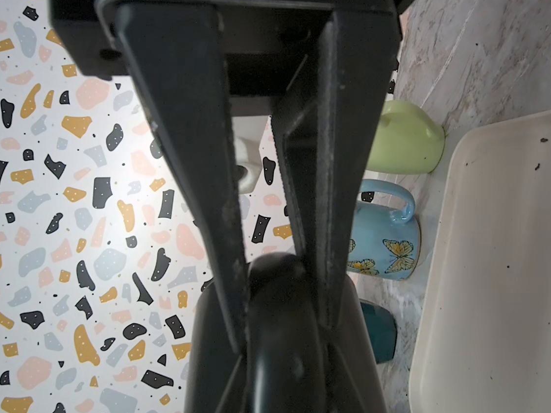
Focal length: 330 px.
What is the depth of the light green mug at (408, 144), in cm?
38.7
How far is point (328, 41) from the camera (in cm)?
8.2
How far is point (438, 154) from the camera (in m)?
0.387
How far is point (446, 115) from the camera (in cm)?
39.6
